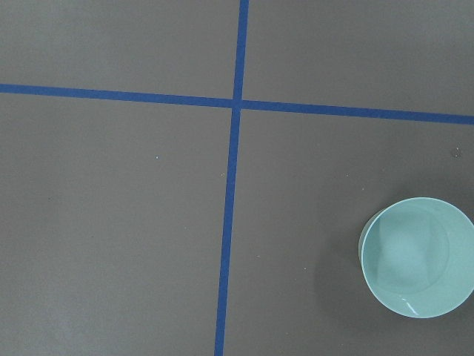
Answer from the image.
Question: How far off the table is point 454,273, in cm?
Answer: 2.0 centimeters.

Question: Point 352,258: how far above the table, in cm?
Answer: 0.0 centimeters.

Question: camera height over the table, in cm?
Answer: 39.2 centimeters.

